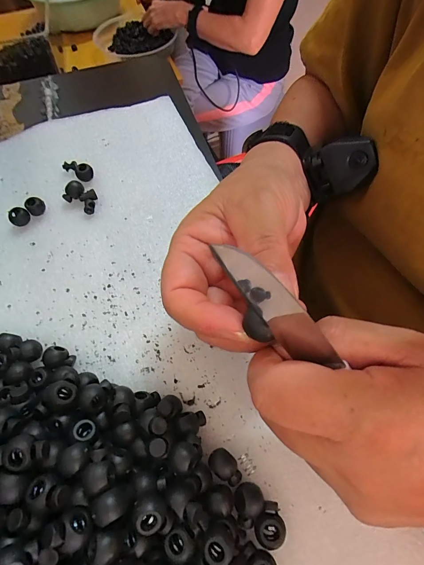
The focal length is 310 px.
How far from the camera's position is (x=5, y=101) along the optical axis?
380 mm

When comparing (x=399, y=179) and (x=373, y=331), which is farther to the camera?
(x=399, y=179)

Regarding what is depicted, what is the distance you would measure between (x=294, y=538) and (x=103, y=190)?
0.946 ft

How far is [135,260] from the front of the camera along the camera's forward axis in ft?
0.814

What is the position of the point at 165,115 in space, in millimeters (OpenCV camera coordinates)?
(-50, -181, 337)

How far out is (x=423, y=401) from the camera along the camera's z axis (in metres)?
0.104

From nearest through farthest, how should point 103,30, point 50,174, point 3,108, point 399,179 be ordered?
point 399,179 → point 50,174 → point 3,108 → point 103,30

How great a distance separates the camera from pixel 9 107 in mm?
373

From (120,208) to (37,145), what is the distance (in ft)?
0.405

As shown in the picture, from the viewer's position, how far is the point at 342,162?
0.195 m

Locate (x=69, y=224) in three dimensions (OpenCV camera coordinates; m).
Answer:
(-0.123, -0.050, 0.267)

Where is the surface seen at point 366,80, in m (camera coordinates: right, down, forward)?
(0.115, -0.150, 0.231)

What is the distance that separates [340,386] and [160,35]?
1.049 metres

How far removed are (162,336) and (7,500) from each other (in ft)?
0.374

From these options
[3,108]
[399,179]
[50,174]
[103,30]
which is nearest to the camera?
[399,179]

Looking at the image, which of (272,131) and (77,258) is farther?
(77,258)

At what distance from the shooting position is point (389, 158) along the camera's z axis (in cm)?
17.9

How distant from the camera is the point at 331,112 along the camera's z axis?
0.258 m

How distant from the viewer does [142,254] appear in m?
0.251

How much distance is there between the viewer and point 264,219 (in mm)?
143

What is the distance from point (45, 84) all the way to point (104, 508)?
1.457 feet

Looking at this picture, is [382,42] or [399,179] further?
[382,42]

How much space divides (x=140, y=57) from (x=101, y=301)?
0.842 metres
